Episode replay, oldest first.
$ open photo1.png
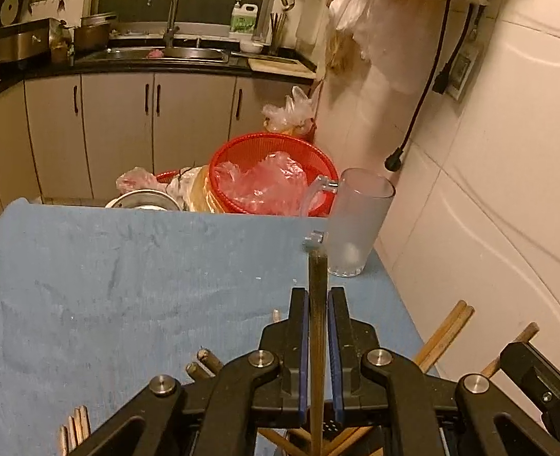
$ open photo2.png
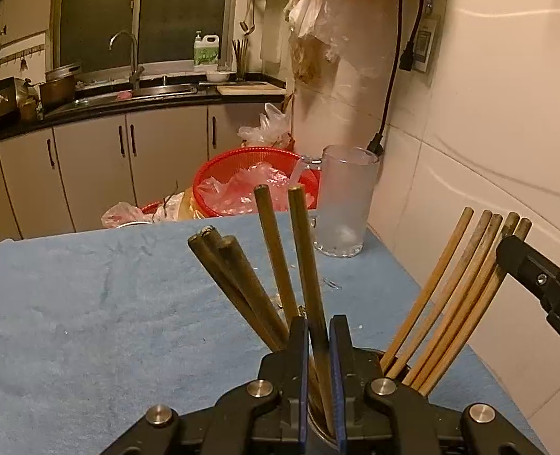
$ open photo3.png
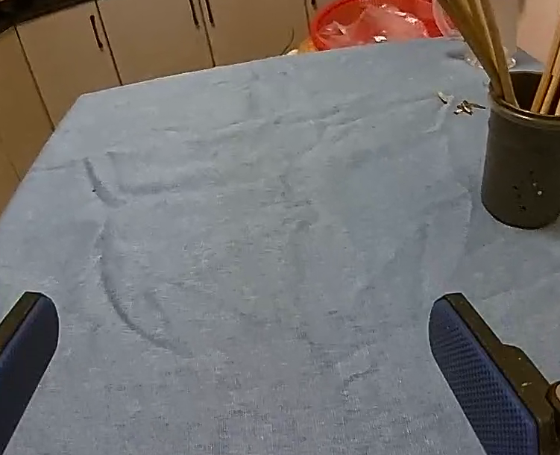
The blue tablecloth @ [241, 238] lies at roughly 365 millimetres from the camera.
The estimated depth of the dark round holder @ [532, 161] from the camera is 291 millimetres.
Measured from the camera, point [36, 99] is 1562 millimetres away.
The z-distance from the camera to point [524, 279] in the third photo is 292 millimetres.
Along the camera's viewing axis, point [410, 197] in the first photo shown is 617 millimetres out.
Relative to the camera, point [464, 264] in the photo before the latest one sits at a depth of 175 millimetres.
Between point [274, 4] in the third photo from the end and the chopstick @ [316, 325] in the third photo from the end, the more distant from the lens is point [274, 4] in the third photo from the end.
